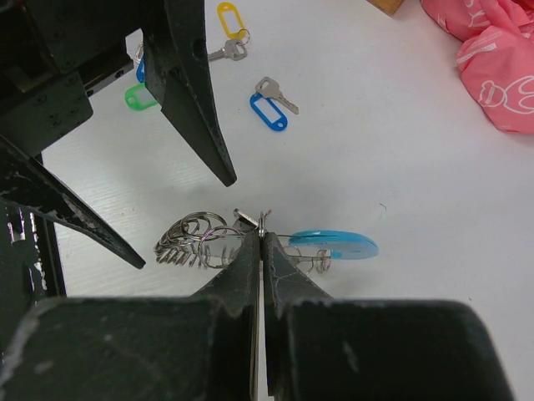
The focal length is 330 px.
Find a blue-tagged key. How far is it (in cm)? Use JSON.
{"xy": [265, 109], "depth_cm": 33.6}
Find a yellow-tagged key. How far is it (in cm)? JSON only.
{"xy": [229, 14], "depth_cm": 35.7}
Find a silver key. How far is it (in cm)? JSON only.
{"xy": [269, 91], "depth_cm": 34.2}
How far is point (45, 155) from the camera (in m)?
0.297
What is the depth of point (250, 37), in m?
0.355
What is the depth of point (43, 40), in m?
0.110
